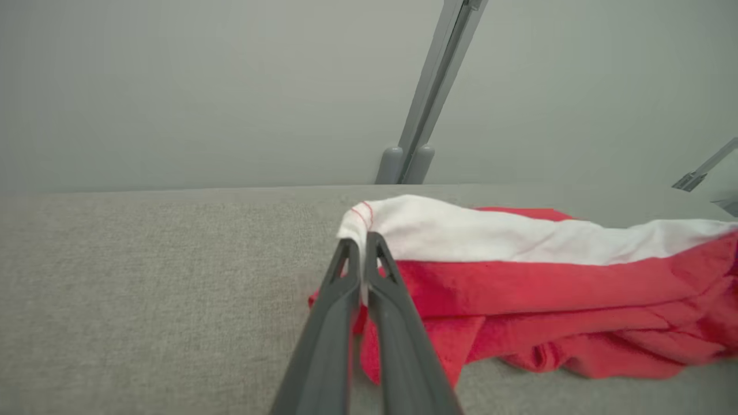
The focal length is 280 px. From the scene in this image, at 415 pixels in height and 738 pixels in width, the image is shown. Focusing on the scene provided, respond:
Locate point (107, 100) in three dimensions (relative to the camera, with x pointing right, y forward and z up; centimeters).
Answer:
(-35.7, 36.7, 16.0)

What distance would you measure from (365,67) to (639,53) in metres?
0.552

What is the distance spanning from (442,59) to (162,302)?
18.95 inches

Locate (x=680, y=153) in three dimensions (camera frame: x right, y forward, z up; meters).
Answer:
(0.943, 0.808, 0.194)

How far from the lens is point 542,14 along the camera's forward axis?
43.5 centimetres

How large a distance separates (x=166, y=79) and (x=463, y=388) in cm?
48.0

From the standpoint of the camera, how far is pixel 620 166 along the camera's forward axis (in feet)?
2.587

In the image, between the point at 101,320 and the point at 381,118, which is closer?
the point at 101,320

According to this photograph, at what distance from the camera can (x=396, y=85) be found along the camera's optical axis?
46.6 centimetres

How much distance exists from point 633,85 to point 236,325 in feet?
2.781

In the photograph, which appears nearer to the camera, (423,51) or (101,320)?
(101,320)

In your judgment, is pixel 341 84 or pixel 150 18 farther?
pixel 341 84

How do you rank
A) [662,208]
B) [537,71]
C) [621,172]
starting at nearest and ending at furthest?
[662,208], [537,71], [621,172]

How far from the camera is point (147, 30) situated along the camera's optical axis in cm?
32.5

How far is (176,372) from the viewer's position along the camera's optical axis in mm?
121

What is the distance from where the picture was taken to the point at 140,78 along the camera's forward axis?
360mm

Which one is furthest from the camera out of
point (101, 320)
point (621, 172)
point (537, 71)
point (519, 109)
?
point (621, 172)

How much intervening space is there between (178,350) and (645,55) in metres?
0.845

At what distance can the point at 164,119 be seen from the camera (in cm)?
40.6

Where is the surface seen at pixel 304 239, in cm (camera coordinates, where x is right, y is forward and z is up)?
(-4.5, 19.4, -1.5)

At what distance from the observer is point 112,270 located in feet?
0.490

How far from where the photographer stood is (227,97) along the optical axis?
16.09 inches

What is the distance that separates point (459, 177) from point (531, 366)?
569 millimetres
